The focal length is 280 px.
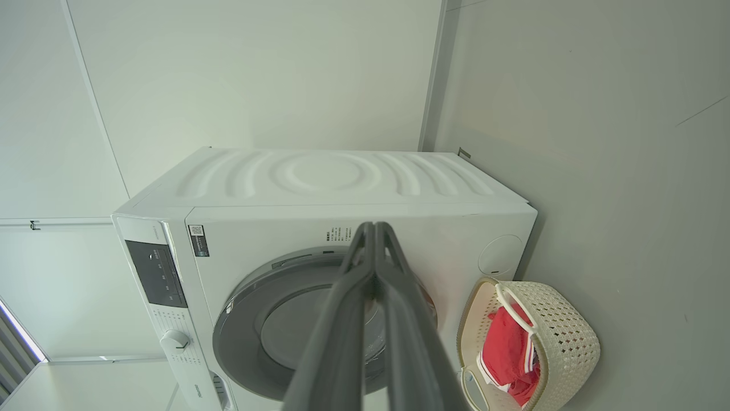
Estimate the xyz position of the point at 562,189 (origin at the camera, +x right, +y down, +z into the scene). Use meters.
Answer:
(0.402, -0.076, 0.563)

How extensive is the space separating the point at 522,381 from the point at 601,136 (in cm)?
45.4

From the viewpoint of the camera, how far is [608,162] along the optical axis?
46.6 centimetres

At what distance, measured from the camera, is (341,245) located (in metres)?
0.53

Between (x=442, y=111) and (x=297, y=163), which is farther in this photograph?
(x=442, y=111)

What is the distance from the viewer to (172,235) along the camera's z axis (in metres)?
0.48

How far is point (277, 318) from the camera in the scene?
617mm

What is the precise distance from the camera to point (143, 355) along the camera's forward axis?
4.262ft

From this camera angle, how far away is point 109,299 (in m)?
1.15

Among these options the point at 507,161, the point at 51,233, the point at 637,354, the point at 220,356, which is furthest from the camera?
the point at 51,233

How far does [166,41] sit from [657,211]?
1230 millimetres

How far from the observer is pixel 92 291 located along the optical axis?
3.669 ft

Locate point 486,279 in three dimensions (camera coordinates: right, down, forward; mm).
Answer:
(263, 112, 600)

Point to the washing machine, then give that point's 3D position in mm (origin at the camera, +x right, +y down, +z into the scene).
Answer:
[337, 182], at (-67, -109, 684)

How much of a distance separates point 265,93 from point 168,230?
65.1 cm

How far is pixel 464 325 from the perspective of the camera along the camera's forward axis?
25.40 inches

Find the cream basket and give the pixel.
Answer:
(564, 337)

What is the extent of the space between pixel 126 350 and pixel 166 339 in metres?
1.00

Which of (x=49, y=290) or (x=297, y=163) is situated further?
(x=49, y=290)

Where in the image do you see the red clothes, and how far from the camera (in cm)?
(507, 354), 51.1 cm
